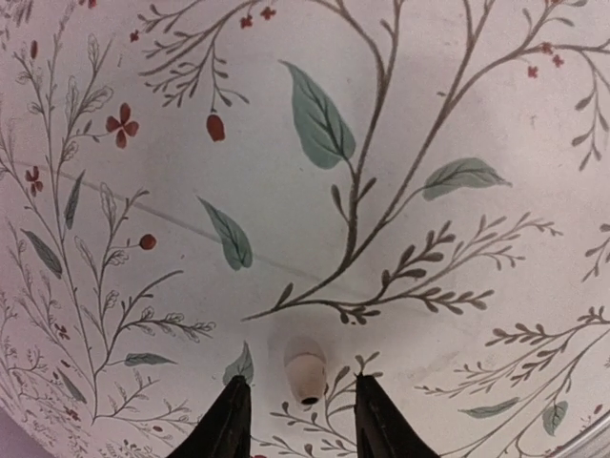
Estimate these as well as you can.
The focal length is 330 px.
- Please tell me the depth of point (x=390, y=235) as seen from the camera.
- 9.3 cm or so.
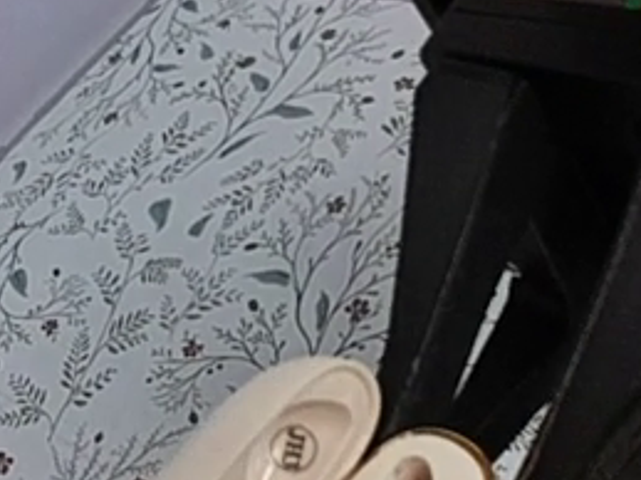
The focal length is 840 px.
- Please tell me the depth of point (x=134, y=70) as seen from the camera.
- 74.7 cm or so.
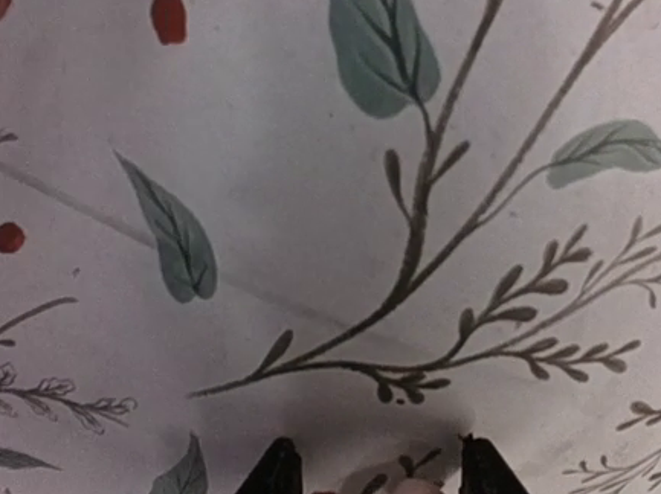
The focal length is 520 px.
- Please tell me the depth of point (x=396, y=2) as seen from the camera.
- 6.7 cm or so.
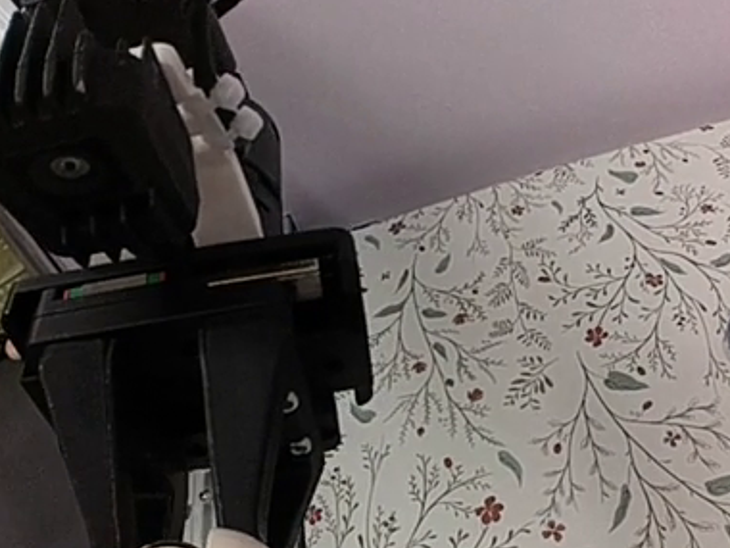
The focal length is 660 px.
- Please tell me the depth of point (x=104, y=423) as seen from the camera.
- 14.0 cm or so.
